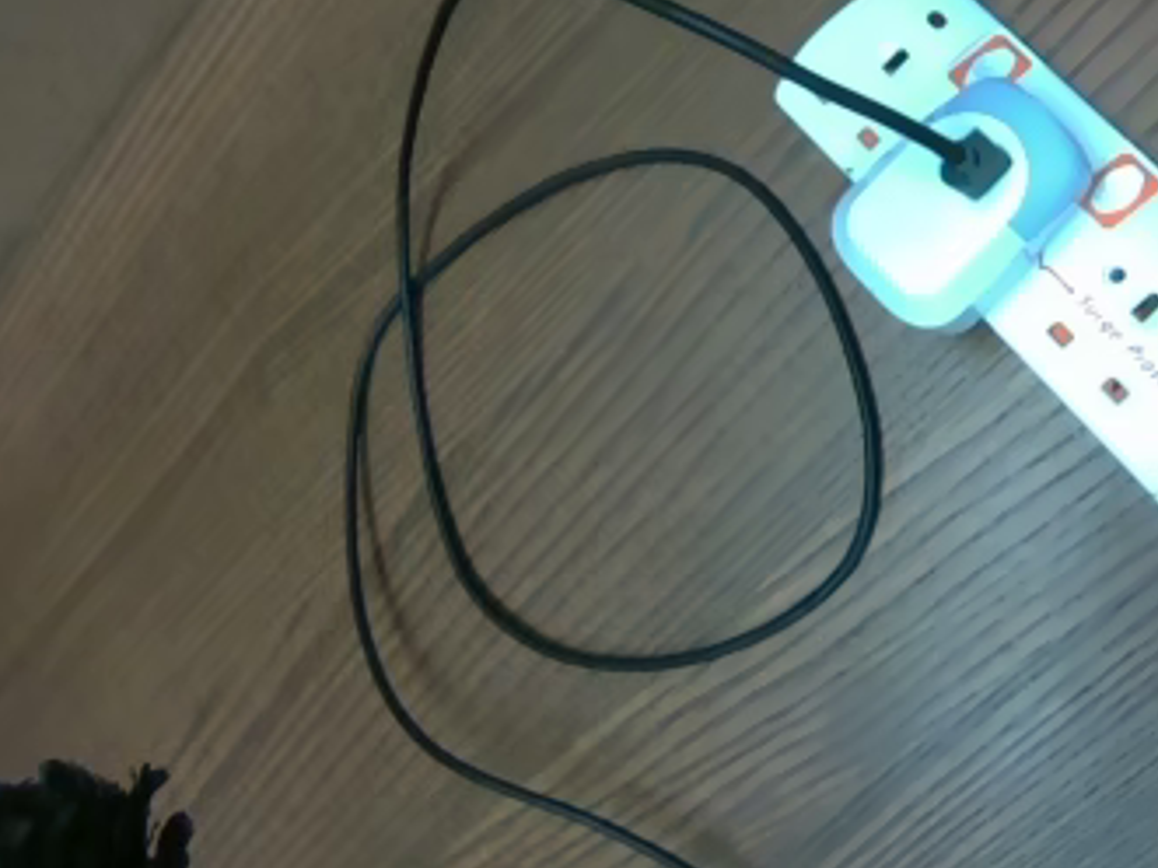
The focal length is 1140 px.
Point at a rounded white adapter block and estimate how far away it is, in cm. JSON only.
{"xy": [932, 243], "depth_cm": 31.7}
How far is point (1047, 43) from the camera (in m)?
0.360
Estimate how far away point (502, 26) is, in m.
0.450
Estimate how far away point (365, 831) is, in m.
0.460
